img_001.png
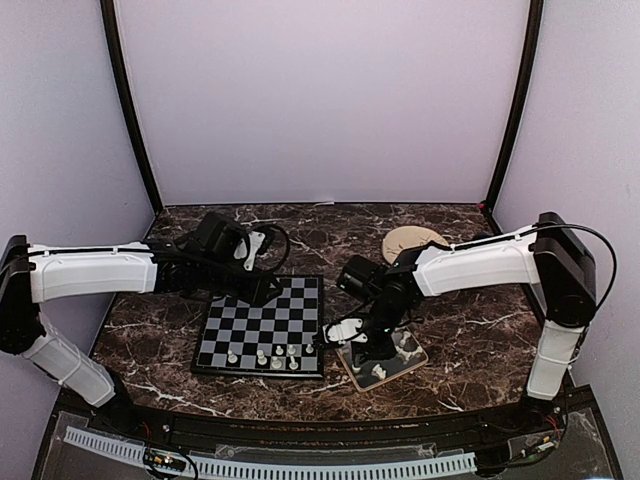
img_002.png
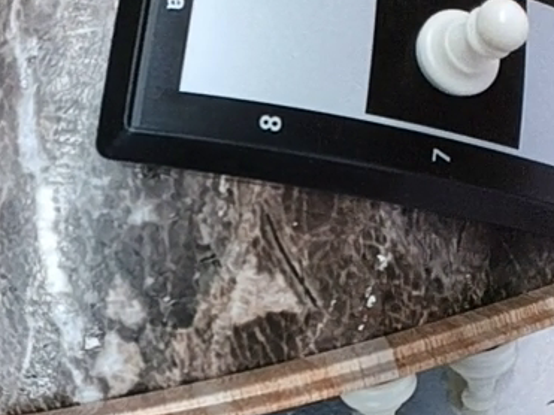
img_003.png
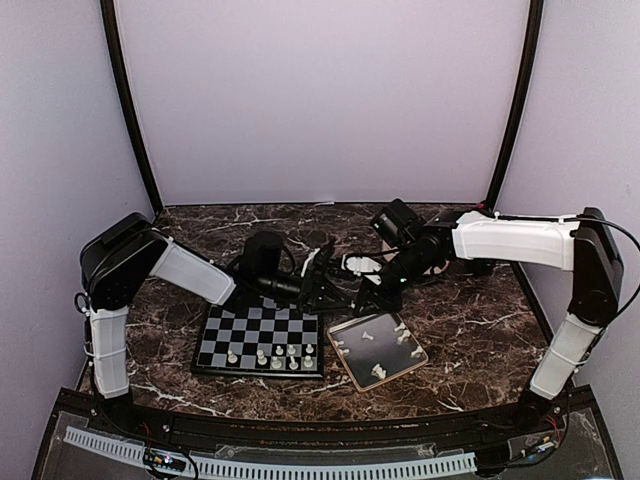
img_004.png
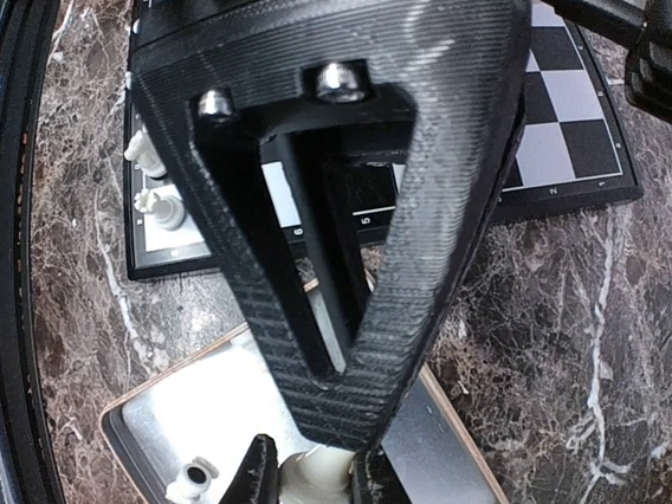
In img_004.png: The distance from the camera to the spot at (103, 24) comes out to 9 inches.
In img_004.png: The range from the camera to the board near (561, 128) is 7 inches.
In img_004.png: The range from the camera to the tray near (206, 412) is 8 inches.
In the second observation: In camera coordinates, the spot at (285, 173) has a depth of 4 inches.
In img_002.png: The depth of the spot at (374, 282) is 4 inches.
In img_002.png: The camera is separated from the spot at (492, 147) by 4 inches.
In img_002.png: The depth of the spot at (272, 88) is 3 inches.
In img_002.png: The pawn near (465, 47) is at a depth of 3 inches.
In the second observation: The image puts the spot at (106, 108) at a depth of 3 inches.
